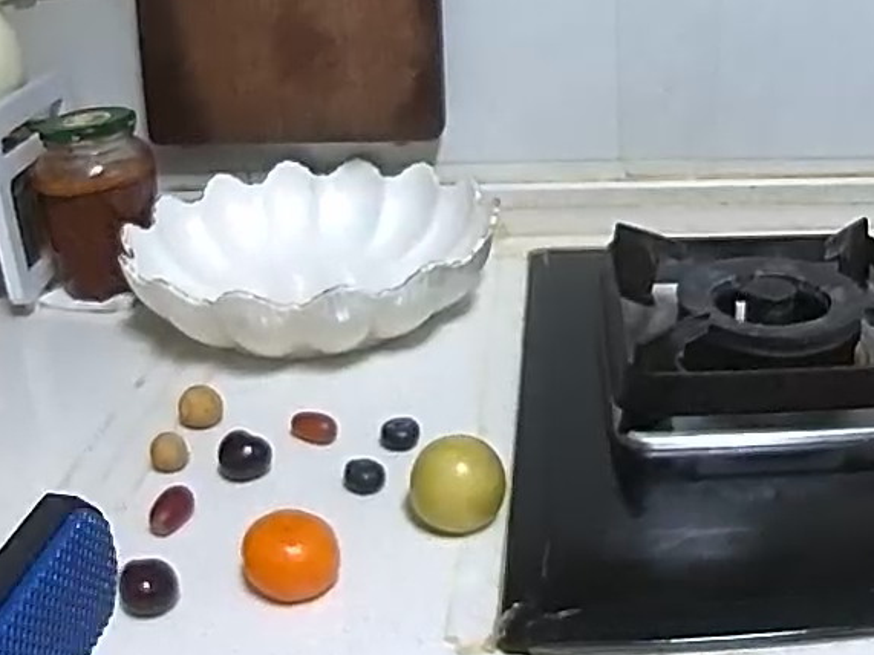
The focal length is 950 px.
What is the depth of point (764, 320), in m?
0.566
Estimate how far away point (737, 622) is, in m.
0.374
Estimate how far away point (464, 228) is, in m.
0.739
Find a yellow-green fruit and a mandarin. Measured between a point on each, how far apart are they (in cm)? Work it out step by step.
Yellow-green fruit: at (455, 484), depth ≈ 43.6 cm
Mandarin: at (291, 556), depth ≈ 39.7 cm
Gap in the image plane ≈ 7.6 cm
Depth gap = 43.6 - 39.7 = 3.9 cm
Straight-line distance = √(gap in the image plane² + depth gap²) = √(7.6² + 3.9²) = 8.5 cm
